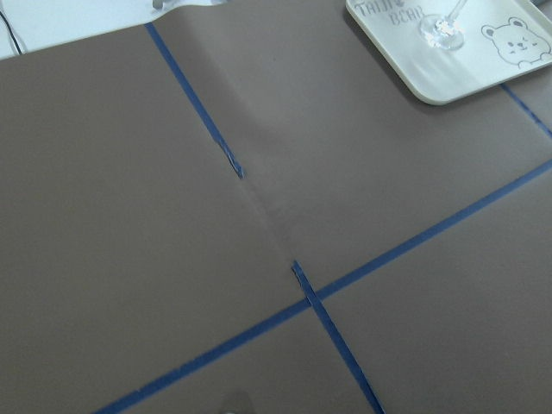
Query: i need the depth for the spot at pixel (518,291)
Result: 0.428 metres
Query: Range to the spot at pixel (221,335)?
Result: 0.369 metres
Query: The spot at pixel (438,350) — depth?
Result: 0.388 metres
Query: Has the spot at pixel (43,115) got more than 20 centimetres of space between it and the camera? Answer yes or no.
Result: Yes
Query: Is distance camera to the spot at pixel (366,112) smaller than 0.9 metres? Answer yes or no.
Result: Yes
